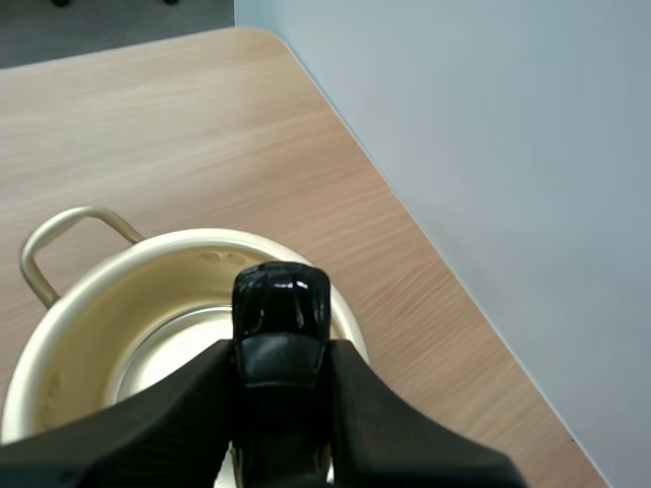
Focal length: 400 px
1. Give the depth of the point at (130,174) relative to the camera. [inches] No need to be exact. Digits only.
13
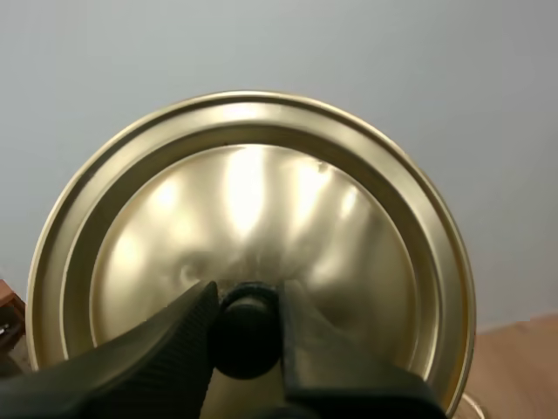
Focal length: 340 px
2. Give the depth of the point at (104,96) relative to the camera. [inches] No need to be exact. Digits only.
14
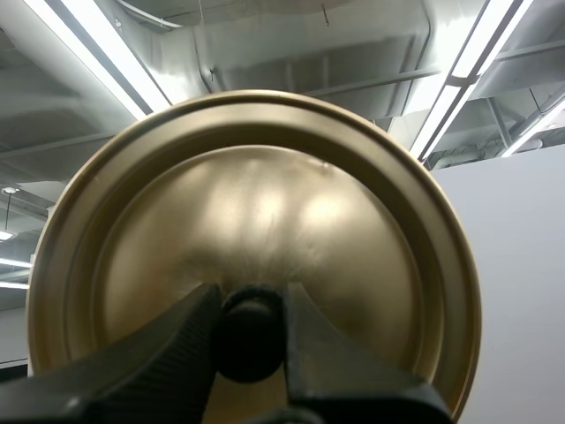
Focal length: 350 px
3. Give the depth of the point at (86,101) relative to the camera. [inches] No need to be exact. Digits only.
90
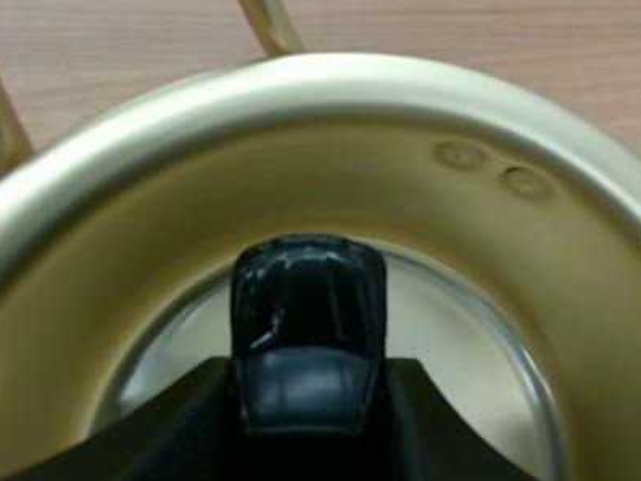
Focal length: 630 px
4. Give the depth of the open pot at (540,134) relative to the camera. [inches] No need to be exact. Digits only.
4
